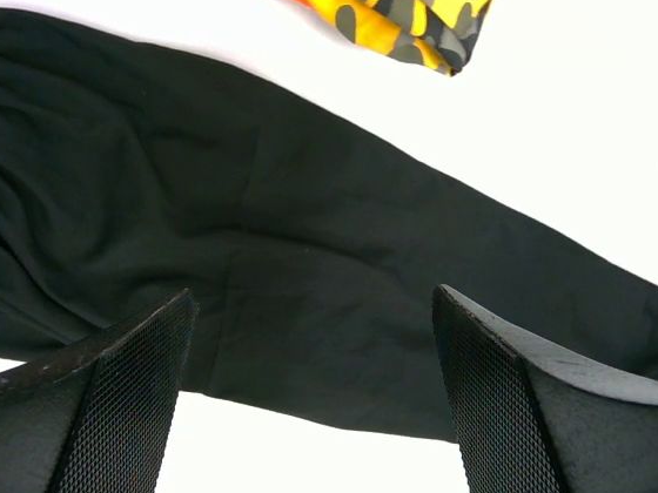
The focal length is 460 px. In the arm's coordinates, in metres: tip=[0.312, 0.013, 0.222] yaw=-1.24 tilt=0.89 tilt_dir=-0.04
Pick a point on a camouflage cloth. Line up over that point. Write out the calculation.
Camouflage cloth: at (415, 8)
Going straight down, the gripper lands at: (201, 249)
Error right in the image ≈ 0.125 m
Error up in the image ≈ 0.155 m
Image right, in the arm's axes = (cos(yaw), sin(yaw)) = (cos(-1.24), sin(-1.24)) = (0.325, -0.946)
Image up, in the arm's axes = (-sin(yaw), cos(yaw)) = (0.946, 0.325)
Move = error right × image right + error up × image up = 0.125 × (0.325, -0.946) + 0.155 × (0.946, 0.325) = (0.187, -0.068) m
Target = tip + move = (0.312, 0.013) + (0.187, -0.068) = (0.499, -0.055) m
Distance to move = √(0.187² + (-0.068)²) = 0.199 m
Lined up before the move (within 0.02 m)? 0.199 ≥ 0.02, so no
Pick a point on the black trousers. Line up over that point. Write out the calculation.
Black trousers: at (112, 173)
Going straight down, the gripper lands at: (201, 249)
Error right in the image ≈ -0.057 m
Error up in the image ≈ 0.052 m
Image right, in the arm's axes = (cos(yaw), sin(yaw)) = (cos(-1.24), sin(-1.24)) = (0.325, -0.946)
Image up, in the arm's axes = (-sin(yaw), cos(yaw)) = (0.946, 0.325)
Move = error right × image right + error up × image up = -0.057 × (0.325, -0.946) + 0.052 × (0.946, 0.325) = (0.031, 0.071) m
Target = tip + move = (0.312, 0.013) + (0.031, 0.071) = (0.343, 0.084) m
Distance to move = √(0.031² + 0.071²) = 0.077 m
Lined up before the move (within 0.02 m)? 0.077 ≥ 0.02, so no
